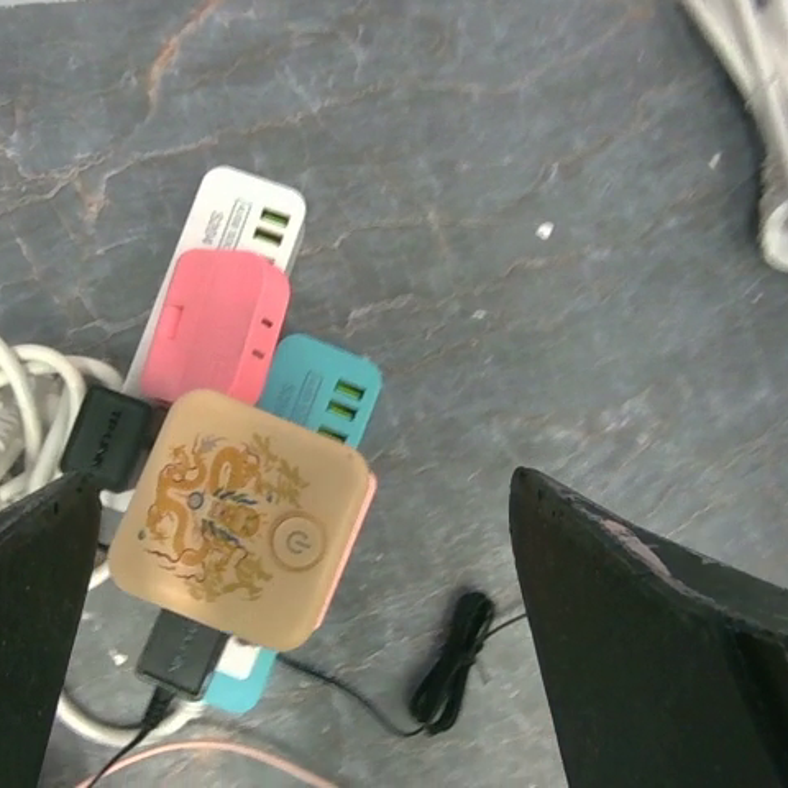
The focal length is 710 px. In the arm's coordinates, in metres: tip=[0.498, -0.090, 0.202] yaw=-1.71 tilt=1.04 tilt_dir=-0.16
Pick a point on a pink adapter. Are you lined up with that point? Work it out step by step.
Pink adapter: at (229, 288)
Spot straight below the gripper: (297, 490)
Error right in the picture ≈ -0.026 m
Error up in the picture ≈ 0.081 m
Picture right, in the arm's axes = (cos(yaw), sin(yaw)) = (cos(-1.71), sin(-1.71)) = (-0.139, -0.990)
Picture up, in the arm's axes = (-sin(yaw), cos(yaw)) = (0.990, -0.139)
Move = error right * picture right + error up * picture up = -0.026 * (-0.139, -0.990) + 0.081 * (0.990, -0.139) = (0.084, 0.014) m
Goal = tip + move = (0.498, -0.090) + (0.084, 0.014) = (0.582, -0.076) m
Distance to move = sqrt(0.084^2 + 0.014^2) = 0.085 m
Lined up (within 0.02 m)? 0.085 >= 0.02, so no
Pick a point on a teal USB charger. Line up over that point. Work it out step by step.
Teal USB charger: at (320, 393)
Spot straight below the gripper: (297, 490)
Error right in the picture ≈ 0.013 m
Error up in the picture ≈ 0.045 m
Picture right, in the arm's axes = (cos(yaw), sin(yaw)) = (cos(-1.71), sin(-1.71)) = (-0.139, -0.990)
Picture up, in the arm's axes = (-sin(yaw), cos(yaw)) = (0.990, -0.139)
Move = error right * picture right + error up * picture up = 0.013 * (-0.139, -0.990) + 0.045 * (0.990, -0.139) = (0.043, -0.019) m
Goal = tip + move = (0.498, -0.090) + (0.043, -0.019) = (0.541, -0.109) m
Distance to move = sqrt(0.043^2 + (-0.019)^2) = 0.047 m
Lined up already (within 0.02 m)? 0.047 >= 0.02, so no
